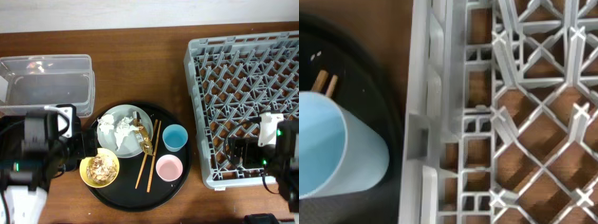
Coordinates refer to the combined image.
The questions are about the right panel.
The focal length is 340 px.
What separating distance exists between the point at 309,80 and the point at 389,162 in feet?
0.414

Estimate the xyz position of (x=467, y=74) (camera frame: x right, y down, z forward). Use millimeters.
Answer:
(19, -35, 329)

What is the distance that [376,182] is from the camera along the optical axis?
0.324 meters

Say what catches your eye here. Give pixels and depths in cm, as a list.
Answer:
- blue cup [309,147]: 31.6 cm

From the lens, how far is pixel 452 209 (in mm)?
301

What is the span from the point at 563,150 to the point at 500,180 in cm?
6.2

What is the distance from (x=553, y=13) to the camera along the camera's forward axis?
0.316 metres

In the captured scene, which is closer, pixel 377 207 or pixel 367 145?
pixel 367 145

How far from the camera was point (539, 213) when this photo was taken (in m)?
0.283

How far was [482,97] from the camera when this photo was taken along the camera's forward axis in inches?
12.80

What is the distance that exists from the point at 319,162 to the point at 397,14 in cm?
16.8

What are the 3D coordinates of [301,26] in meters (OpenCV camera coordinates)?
(-0.147, -0.086, 0.394)

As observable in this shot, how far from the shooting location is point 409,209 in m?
0.216

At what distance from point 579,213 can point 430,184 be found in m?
0.129

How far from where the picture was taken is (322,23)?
376 millimetres

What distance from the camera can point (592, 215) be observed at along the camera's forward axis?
0.251 meters

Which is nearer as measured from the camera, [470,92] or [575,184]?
[575,184]
